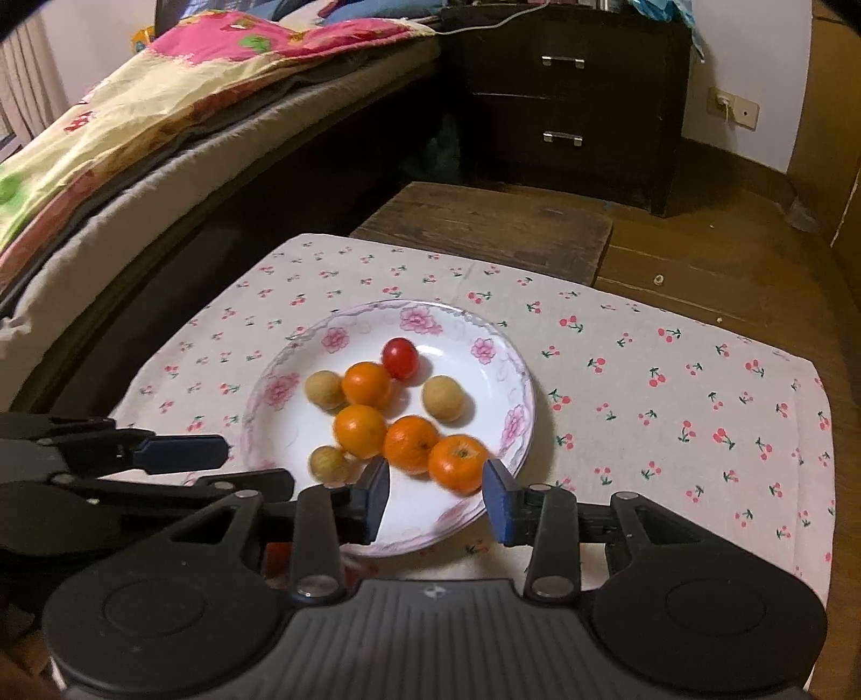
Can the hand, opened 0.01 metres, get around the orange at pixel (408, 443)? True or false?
False
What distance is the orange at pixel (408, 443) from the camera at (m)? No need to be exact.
0.22 metres
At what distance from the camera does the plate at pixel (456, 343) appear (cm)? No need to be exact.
28 centimetres
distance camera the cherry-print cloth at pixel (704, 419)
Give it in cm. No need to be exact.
23 centimetres
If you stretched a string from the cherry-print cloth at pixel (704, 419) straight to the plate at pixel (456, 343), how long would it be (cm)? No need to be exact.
19 centimetres
